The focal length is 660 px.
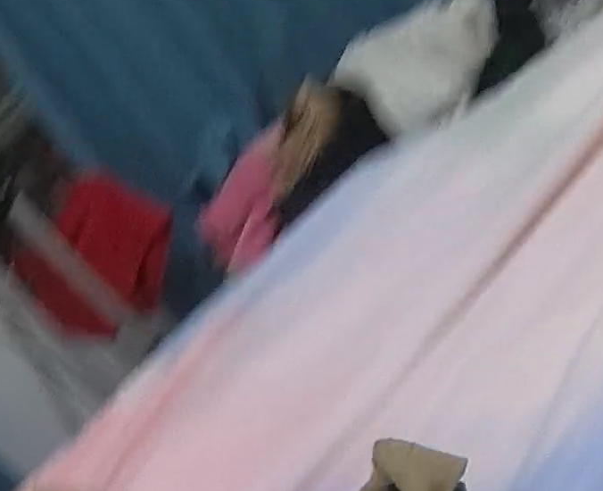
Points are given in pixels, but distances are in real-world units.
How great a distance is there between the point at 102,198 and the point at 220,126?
39.2 centimetres

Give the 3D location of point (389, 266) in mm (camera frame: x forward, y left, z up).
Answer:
(357, -47, -11)

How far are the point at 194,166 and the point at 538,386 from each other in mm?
1342

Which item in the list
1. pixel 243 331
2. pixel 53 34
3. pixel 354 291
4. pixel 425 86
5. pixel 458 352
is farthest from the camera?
pixel 53 34

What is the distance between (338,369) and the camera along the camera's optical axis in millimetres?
306

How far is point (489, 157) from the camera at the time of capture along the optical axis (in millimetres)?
390

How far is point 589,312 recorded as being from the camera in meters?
0.224

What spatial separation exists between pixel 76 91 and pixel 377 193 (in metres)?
1.167

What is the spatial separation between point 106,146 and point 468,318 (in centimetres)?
131.9

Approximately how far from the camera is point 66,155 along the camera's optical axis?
4.742 ft

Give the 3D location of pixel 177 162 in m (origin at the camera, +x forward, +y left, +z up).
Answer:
(1.489, 0.282, 0.190)

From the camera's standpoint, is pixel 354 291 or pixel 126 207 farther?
pixel 126 207

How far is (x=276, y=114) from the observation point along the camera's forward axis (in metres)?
1.512

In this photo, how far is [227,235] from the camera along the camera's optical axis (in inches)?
51.25

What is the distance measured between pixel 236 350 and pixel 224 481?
11.3 cm

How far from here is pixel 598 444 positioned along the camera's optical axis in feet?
0.565

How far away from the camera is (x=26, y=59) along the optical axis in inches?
54.95

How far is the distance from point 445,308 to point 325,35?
1.324 metres

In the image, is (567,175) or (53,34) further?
(53,34)

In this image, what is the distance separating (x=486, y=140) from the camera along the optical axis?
0.417 metres

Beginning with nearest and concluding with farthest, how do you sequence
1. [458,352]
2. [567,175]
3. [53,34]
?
[458,352] → [567,175] → [53,34]

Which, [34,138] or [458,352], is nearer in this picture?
[458,352]

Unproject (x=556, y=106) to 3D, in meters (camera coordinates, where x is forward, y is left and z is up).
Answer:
(0.385, -0.154, 0.090)
